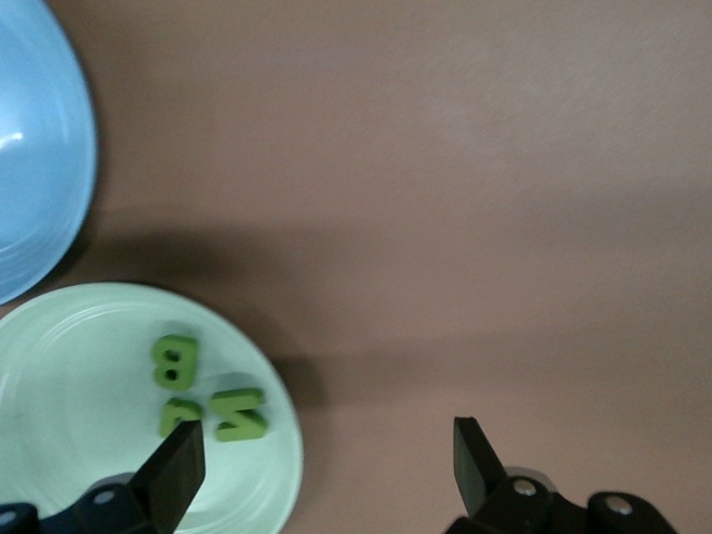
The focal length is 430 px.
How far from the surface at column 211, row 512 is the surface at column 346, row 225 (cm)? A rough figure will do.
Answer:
approx. 20 cm
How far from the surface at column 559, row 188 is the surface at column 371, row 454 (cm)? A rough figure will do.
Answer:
approx. 19 cm
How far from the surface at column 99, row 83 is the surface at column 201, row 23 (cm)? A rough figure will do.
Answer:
approx. 6 cm
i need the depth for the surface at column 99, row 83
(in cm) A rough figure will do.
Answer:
approx. 23 cm
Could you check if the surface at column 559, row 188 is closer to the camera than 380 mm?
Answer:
yes
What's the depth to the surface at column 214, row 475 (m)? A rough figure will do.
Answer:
approx. 0.27 m
